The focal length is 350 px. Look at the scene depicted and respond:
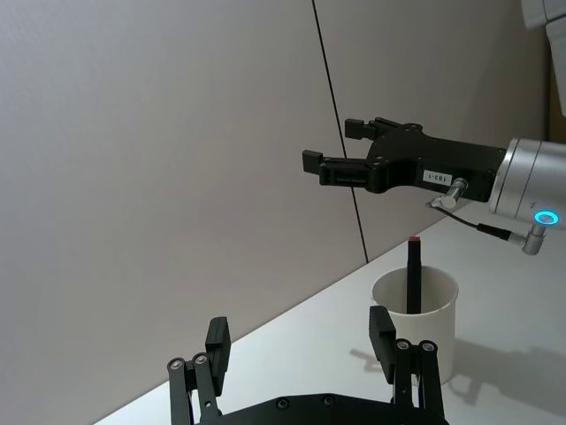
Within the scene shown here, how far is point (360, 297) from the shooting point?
0.552m

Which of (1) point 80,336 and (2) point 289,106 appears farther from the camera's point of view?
(2) point 289,106

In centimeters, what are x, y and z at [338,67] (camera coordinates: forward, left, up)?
(52.8, -8.2, 21.2)

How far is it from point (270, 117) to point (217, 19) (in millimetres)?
138

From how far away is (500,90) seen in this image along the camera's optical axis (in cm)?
72.5

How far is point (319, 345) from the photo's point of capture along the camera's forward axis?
0.478 m

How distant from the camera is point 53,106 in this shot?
36.9cm

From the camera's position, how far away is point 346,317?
1.695 feet

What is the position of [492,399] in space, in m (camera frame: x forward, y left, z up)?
(0.352, -0.212, -0.196)

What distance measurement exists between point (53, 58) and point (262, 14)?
253 millimetres

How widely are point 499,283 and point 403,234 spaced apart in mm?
193

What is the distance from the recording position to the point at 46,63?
35.9cm

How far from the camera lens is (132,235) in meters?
0.431

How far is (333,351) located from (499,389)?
0.621ft

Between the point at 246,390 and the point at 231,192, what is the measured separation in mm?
257

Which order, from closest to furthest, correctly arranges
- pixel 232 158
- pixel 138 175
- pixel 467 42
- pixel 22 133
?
pixel 22 133 → pixel 138 175 → pixel 232 158 → pixel 467 42

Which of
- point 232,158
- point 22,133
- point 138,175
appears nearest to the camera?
point 22,133

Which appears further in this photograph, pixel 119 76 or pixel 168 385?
pixel 168 385

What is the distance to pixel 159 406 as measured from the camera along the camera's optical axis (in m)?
0.445

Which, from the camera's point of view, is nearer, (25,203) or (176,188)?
(25,203)

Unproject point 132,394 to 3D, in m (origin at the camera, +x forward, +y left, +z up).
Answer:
(0.464, 0.205, -0.252)

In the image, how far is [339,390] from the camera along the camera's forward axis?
0.405 m

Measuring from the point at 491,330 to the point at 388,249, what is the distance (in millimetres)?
243
